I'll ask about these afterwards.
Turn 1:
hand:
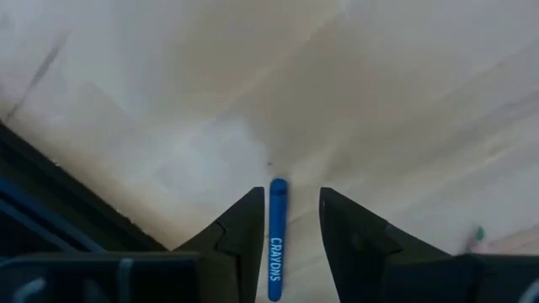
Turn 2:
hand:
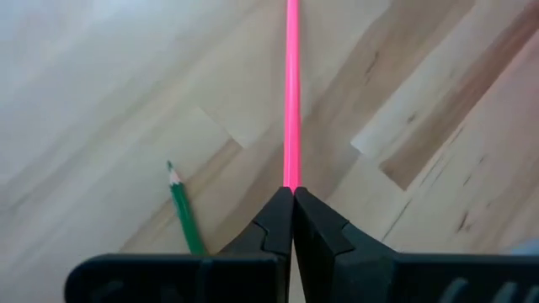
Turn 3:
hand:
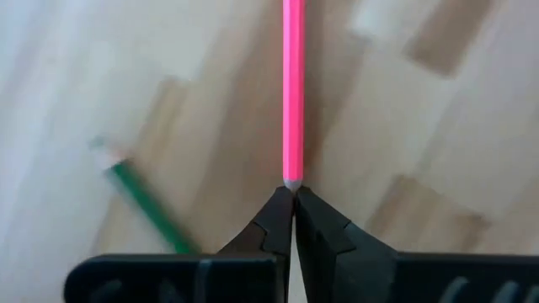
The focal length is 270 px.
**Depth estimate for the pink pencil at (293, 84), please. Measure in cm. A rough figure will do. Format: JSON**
{"value_cm": 10}

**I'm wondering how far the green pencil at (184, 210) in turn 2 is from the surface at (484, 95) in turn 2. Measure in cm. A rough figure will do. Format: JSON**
{"value_cm": 20}

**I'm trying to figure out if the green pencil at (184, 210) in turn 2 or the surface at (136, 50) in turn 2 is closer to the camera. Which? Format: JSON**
{"value": "green pencil at (184, 210) in turn 2"}

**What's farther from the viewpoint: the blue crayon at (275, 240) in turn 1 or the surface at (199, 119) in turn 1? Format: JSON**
{"value": "blue crayon at (275, 240) in turn 1"}

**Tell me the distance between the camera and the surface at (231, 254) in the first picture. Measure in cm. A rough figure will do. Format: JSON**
{"value_cm": 6}

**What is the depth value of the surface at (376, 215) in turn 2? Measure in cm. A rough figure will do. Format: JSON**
{"value_cm": 16}

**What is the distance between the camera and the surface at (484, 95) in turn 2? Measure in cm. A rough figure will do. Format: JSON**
{"value_cm": 18}

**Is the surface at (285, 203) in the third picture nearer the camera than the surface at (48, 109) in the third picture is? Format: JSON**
{"value": true}

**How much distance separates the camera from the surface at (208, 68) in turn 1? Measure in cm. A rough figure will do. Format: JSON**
{"value_cm": 10}

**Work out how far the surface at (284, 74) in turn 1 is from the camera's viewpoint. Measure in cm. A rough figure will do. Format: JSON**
{"value_cm": 10}

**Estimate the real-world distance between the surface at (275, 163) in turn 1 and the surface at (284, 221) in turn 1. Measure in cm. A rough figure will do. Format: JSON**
{"value_cm": 3}

